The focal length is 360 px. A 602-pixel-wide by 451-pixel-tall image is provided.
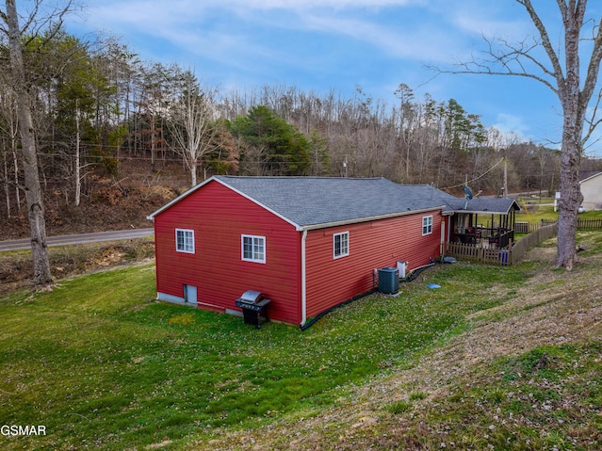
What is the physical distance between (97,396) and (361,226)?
10.1 m

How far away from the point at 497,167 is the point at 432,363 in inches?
2469

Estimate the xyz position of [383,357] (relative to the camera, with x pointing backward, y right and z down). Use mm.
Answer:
(-8948, 2049, 3259)

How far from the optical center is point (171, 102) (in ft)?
142

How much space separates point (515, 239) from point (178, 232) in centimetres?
2420

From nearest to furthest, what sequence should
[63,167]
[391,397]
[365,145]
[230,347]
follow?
[391,397] → [230,347] → [63,167] → [365,145]

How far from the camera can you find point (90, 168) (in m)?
35.3

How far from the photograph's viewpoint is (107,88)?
1465 inches

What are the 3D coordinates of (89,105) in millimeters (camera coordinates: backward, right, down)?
(-33941, -19808, -11235)

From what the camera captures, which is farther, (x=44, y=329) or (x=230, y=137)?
(x=230, y=137)

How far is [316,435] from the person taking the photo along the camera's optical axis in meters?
5.07

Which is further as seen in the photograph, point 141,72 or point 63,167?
point 141,72

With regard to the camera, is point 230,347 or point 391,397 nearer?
point 391,397

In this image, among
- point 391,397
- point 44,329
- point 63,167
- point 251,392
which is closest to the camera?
point 391,397

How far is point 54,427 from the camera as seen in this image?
7.11 meters

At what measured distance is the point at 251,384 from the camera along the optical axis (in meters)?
8.09

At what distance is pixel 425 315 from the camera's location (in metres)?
11.7

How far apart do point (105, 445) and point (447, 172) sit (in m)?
66.1

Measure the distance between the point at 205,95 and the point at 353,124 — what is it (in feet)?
149

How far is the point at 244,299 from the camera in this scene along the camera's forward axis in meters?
12.2

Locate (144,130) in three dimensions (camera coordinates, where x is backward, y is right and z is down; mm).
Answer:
(-42881, -18542, -11287)

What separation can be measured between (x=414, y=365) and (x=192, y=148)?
1251 inches

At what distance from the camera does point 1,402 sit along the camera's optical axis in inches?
328
